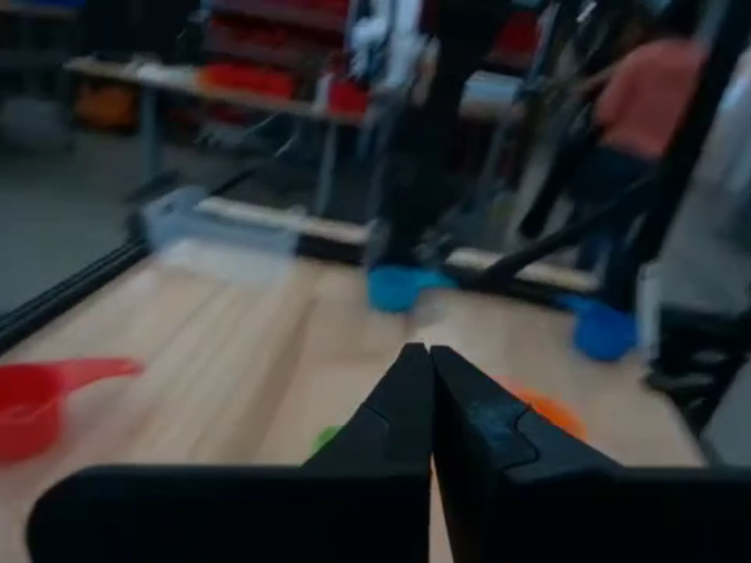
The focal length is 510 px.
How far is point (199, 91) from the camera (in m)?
2.980
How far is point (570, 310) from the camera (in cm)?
81.8
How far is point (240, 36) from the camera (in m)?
4.030
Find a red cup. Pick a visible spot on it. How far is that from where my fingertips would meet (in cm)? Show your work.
Where the fingertips would meet: at (437, 375), depth ≈ 11.0 cm
Red cup: at (2, 404), depth ≈ 40.8 cm
Forward = object depth - fingertip depth = 40.8 - 11.0 = 29.8 cm
Right of the fingertips ≈ -32.6 cm
Down from the fingertips ≈ 7.7 cm
Distance = √(forward² + right² + down²) = √(29.8² + (-32.6)² + 7.7²) = 44.8 cm
